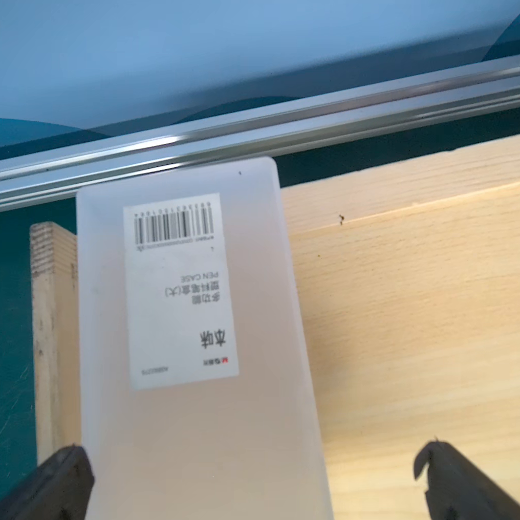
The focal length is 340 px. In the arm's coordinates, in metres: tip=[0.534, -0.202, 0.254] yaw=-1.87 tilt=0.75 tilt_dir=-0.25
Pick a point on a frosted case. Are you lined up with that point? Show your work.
Frosted case: pixel (180, 473)
Where the gripper would land if lowered straight down: (265, 410)
Gap right in the picture ≈ -0.023 m
Gap up in the picture ≈ -0.008 m
Picture right, in the arm's axes = (cos(yaw), sin(yaw)) = (cos(-1.87), sin(-1.87)) = (-0.295, -0.956)
Picture up, in the arm's axes = (-sin(yaw), cos(yaw)) = (0.956, -0.295)
Move = gap right × picture right + gap up × picture up = -0.023 × (-0.295, -0.956) + (-0.008) × (0.956, -0.295) = (-0.001, 0.024) m
Target = tip + move = (0.534, -0.202) + (-0.001, 0.024) = (0.533, -0.178) m
Length of the move = √((-0.001)² + 0.024²) = 0.024 m
Lined up (within 0.02 m)? 0.024 ≥ 0.02, so no
